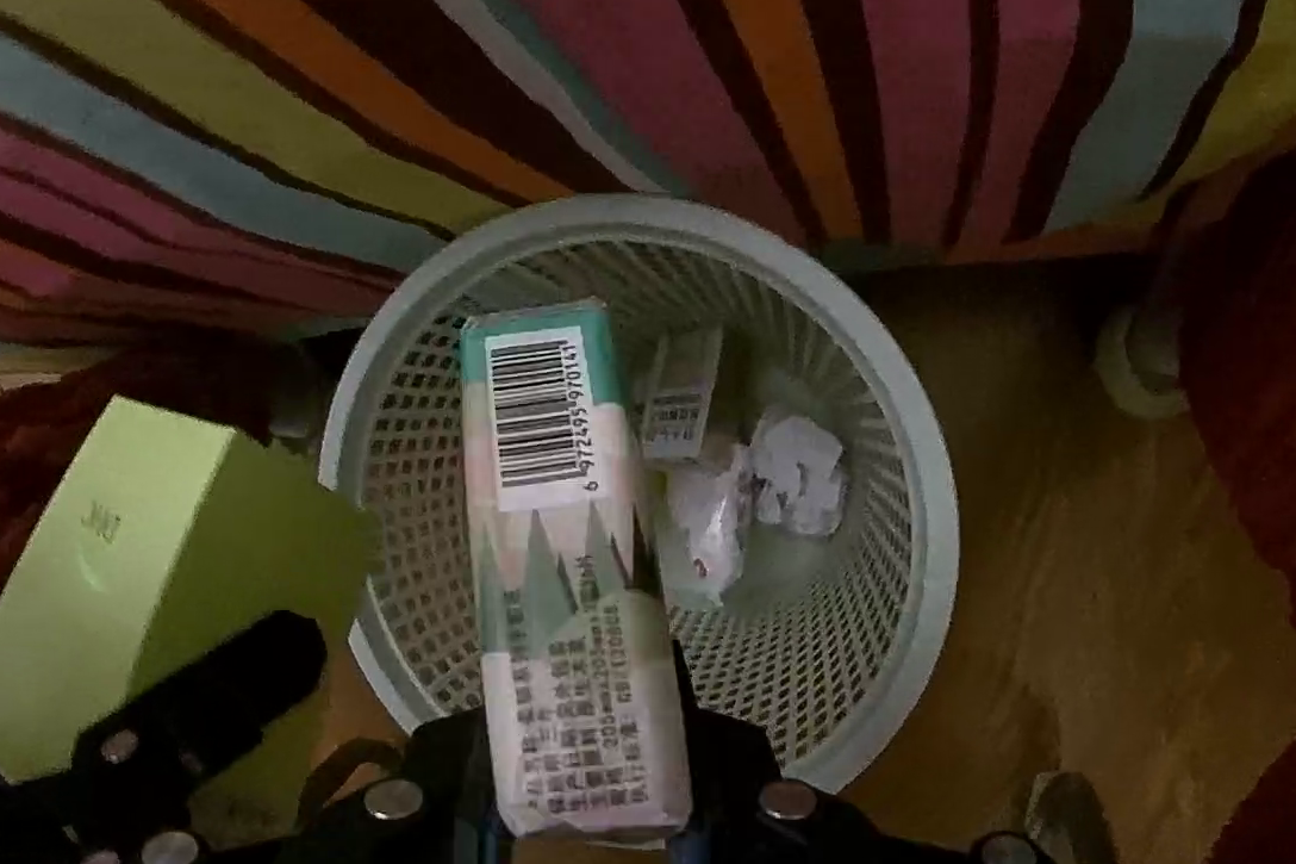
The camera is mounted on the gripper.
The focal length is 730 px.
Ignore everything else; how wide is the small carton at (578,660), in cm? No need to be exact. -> ~2 cm
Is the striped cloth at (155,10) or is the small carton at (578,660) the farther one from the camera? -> the striped cloth
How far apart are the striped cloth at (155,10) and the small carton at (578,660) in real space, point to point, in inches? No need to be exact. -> ~6 in
